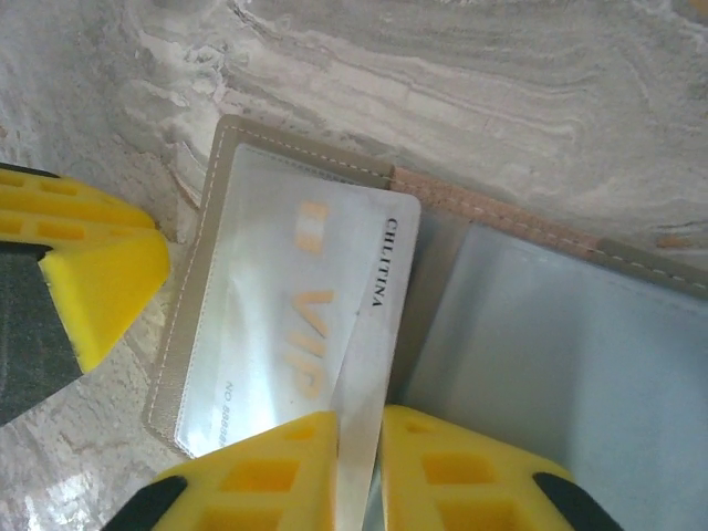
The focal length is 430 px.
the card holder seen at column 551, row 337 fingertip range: 4 centimeters
